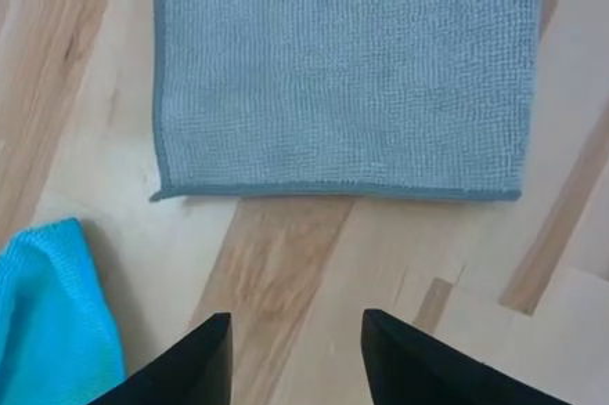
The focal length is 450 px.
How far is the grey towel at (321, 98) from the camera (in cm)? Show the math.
True size ≈ 15.7 cm
Edges: (156, 98), (531, 100)
Apparent size = √((531 - 156)² + (100 - 98)²) = 375 px
Depth = focal length × true size / apparent size = 450 × 15.7 / 375 = 18.8 cm
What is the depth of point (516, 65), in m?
0.18
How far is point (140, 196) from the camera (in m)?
0.20
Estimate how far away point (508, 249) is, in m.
0.19
